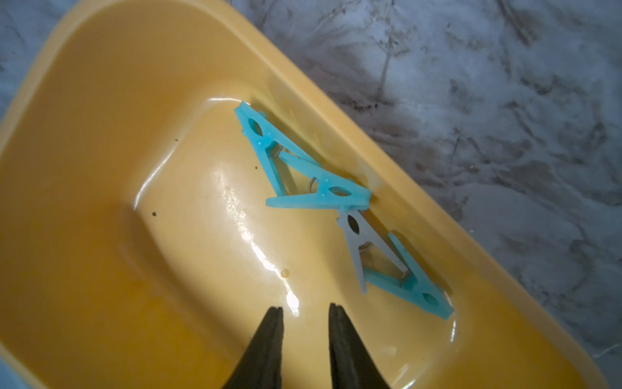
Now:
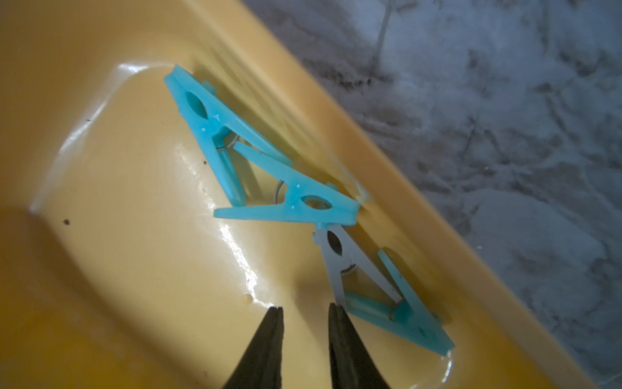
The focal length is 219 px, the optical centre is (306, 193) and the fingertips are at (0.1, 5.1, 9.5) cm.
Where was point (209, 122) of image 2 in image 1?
[264, 138]
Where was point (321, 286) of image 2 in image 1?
[344, 260]
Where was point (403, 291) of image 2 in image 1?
[409, 265]
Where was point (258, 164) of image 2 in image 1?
[295, 167]
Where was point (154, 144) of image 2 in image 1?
[220, 155]
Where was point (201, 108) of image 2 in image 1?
[258, 129]
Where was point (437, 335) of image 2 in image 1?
[438, 301]
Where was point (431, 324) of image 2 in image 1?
[433, 291]
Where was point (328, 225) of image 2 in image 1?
[349, 208]
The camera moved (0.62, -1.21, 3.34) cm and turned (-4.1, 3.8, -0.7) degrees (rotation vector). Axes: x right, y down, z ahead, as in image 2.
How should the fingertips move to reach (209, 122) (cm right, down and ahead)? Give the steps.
Same point in image 1: (264, 138)
Lens distortion: small
Corrected for the turn = (264, 138) rotated by (4.1, -3.8, 0.7) degrees = (248, 119)
Disparity in x = 248 - 209 = 39 px
Pixels from centre = 248 - 306 = -58 px
Depth = (focal length * move right - pixels from centre * move ahead) / disparity = (219 * 0.62 - (-58) * 3.34) / 39 = (135.78 - (-193.72)) / 39 = 329.5 / 39 = 8.4 cm
Right of the camera: about -3.8 cm
Down from the camera: about -2.6 cm
Offset = (right, down, depth) - fingertips = (-3.8, -2.6, 8.4) - (0.1, 5.1, 9.5) = (-3.9, -7.7, -1.1) cm
Would closing now pinch that exact spot? no
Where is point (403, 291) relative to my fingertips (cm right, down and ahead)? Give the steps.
Same point in image 1: (409, 265)
Lens distortion: small
Corrected for the turn = (409, 265) rotated by (4.1, -3.8, 0.7) degrees = (389, 247)
Disparity in y = 247 - 291 = -44 px
Pixels from centre = 247 - 193 = 54 px
Depth = (focal length * move down - pixels from centre * move ahead) / disparity = (219 * (-1.21) - 54 * 3.34) / (-44) = (-264.99 - 180.36) / (-44) = -445.35 / (-44) = 10.1 cm
Right of the camera: about 4.5 cm
Down from the camera: about 4.2 cm
Offset = (right, down, depth) - fingertips = (4.5, 4.2, 10.1) - (0.1, 5.1, 9.5) = (4.4, -0.9, 0.6) cm
Would closing now pinch that exact spot? maybe
